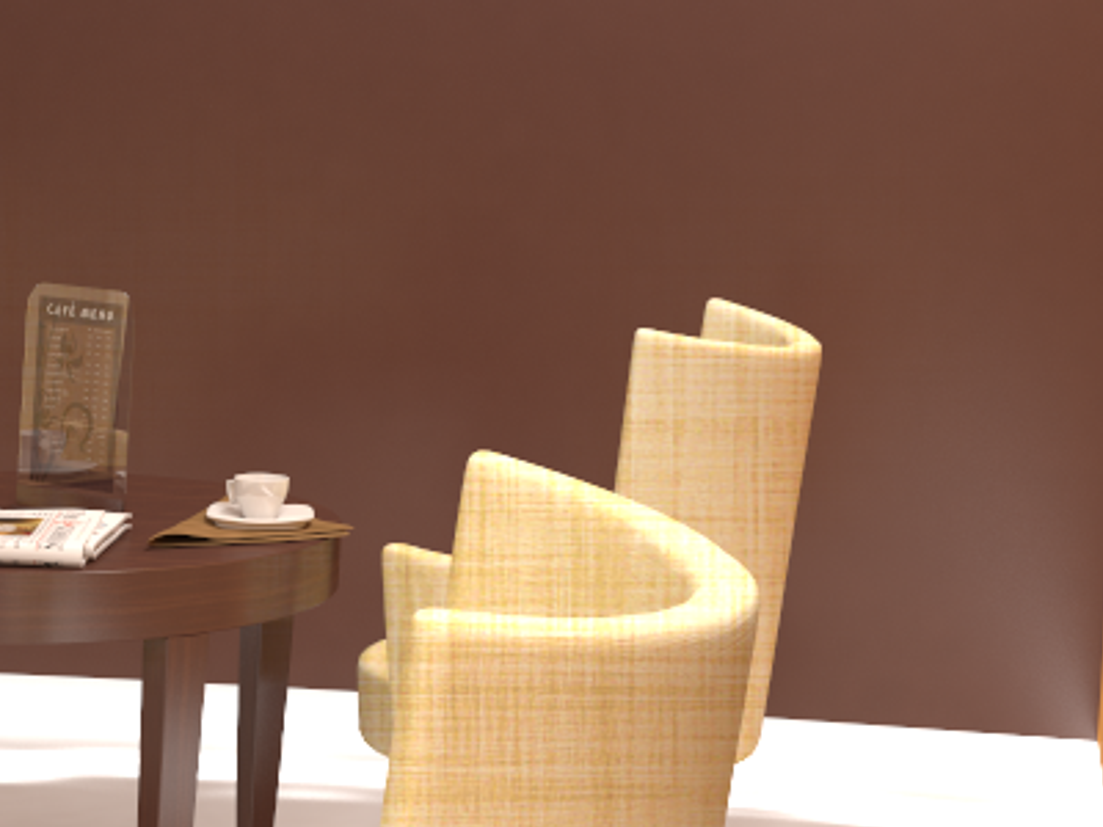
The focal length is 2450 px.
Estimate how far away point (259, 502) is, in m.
3.550
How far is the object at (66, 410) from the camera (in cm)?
361.0
